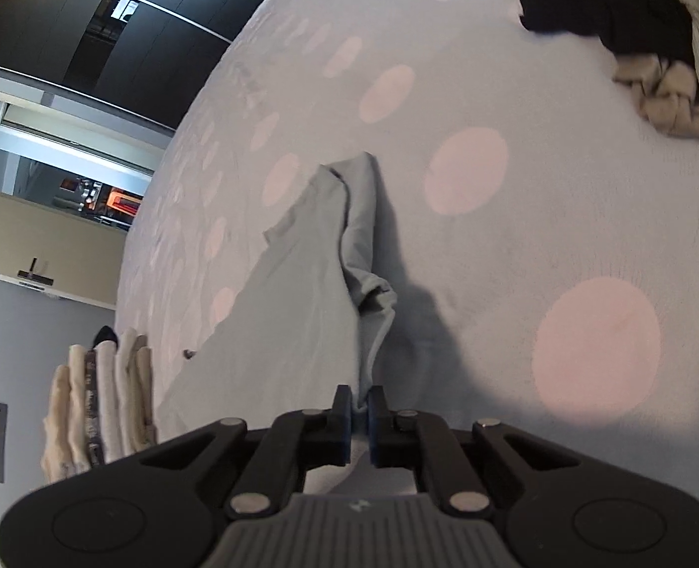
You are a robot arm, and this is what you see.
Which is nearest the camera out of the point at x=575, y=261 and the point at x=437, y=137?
the point at x=575, y=261
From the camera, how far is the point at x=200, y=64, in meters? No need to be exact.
1.74 metres
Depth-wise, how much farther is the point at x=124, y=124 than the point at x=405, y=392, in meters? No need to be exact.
1.59 metres
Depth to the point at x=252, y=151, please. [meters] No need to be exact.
0.53 metres
